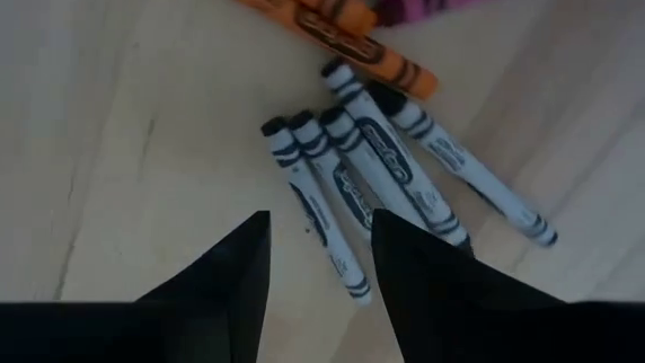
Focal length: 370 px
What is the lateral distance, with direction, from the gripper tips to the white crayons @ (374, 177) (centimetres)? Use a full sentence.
The lateral shift required before the jaws line up with the white crayons @ (374, 177) is 1.9 centimeters to the right.

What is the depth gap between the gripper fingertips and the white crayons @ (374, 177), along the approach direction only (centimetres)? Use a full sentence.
Only counting the approach direction, the white crayons @ (374, 177) is forward of the fingertip plane by 1.8 centimeters.

